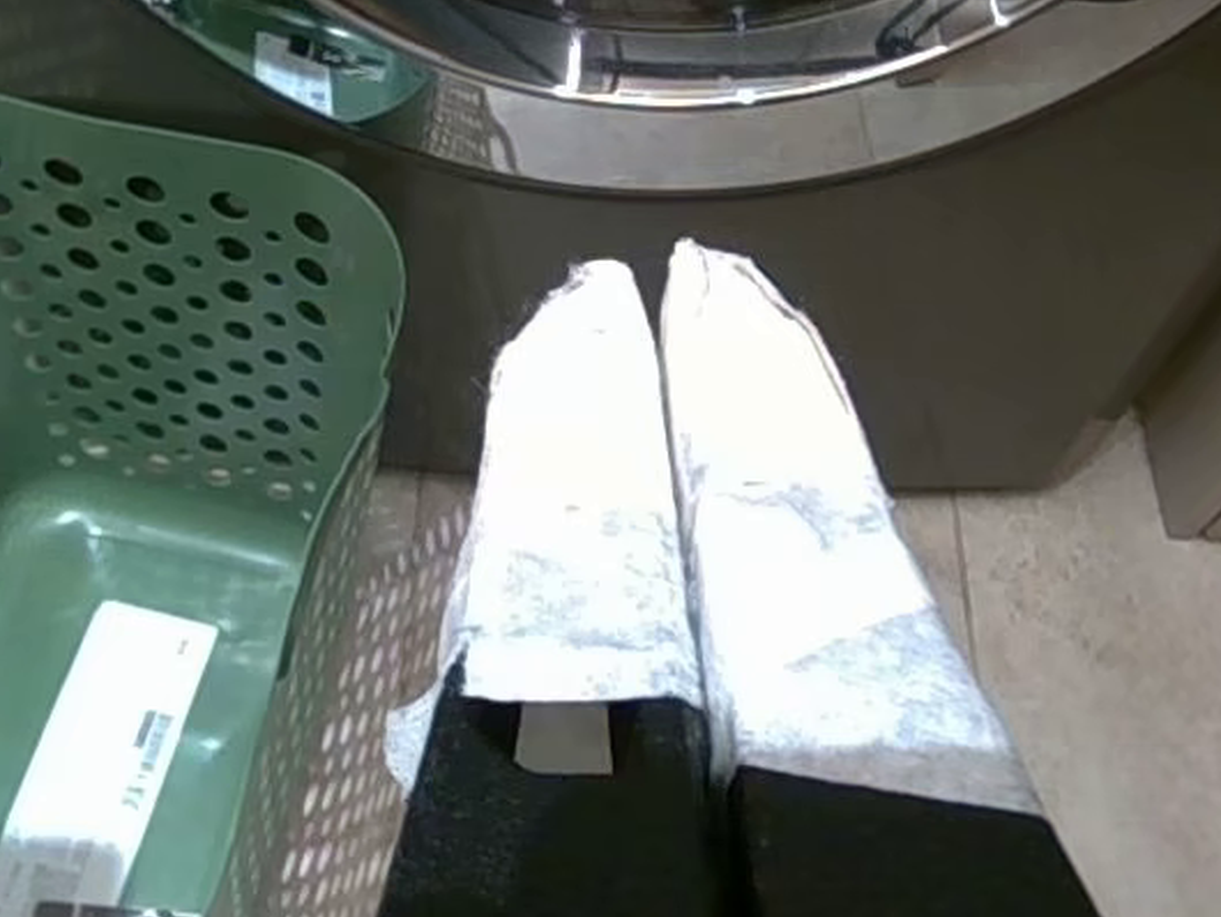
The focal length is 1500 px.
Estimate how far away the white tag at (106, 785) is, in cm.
79.1
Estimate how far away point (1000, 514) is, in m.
0.894
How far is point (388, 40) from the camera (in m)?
0.581
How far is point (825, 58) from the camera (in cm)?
58.4
